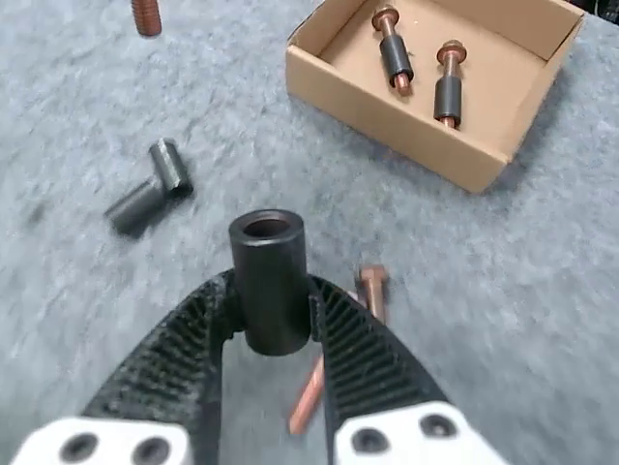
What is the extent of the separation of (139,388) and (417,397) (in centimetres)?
5.5

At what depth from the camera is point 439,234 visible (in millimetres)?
270

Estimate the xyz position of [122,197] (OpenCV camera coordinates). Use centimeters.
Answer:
(-11.2, -1.8, 27.1)

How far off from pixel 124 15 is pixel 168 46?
0.047m

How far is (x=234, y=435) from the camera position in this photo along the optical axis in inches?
8.66

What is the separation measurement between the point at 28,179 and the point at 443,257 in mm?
259

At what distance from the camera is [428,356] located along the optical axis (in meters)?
0.239

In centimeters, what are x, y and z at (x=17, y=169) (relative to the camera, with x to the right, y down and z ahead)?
(-17.9, -3.6, 27.5)

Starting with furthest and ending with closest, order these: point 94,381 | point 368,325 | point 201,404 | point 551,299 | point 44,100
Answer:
1. point 44,100
2. point 551,299
3. point 94,381
4. point 368,325
5. point 201,404

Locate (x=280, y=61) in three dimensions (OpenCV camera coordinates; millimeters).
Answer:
(-18, -121, 322)

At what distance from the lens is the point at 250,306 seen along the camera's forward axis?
12.1 cm

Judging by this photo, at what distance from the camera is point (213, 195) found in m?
0.275

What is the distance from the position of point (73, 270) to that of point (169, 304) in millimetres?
60

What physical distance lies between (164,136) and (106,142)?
37 millimetres

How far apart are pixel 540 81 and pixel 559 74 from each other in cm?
4.2

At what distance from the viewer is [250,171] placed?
28.3cm

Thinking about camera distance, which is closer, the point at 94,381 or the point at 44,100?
the point at 94,381

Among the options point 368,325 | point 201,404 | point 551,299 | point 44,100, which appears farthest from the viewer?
point 44,100

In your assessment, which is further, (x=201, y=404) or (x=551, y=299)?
(x=551, y=299)

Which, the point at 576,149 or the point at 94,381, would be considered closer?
the point at 94,381

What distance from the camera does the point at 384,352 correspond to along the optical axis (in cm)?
10.0

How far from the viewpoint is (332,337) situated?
0.107 meters

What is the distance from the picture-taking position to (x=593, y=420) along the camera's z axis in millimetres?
230
